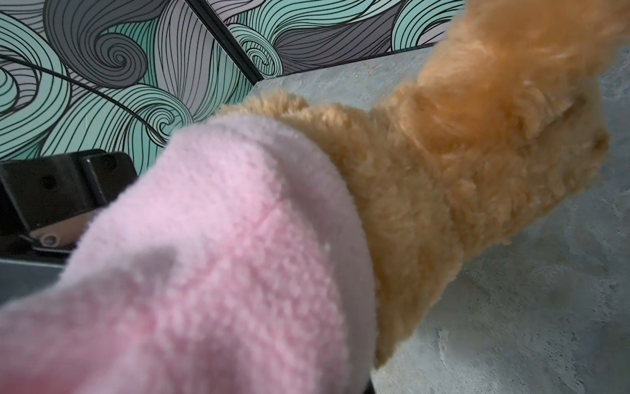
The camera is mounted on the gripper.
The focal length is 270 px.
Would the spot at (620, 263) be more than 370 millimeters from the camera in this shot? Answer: no
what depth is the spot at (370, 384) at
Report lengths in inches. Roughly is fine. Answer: approx. 3 inches
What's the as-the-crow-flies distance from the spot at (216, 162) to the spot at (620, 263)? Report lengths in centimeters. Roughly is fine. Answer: approx. 26 centimeters
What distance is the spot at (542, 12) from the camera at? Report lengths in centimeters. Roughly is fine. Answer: approx. 10 centimeters
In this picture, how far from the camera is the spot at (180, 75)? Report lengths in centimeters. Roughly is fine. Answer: approx. 70 centimeters
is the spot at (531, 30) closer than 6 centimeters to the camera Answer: no
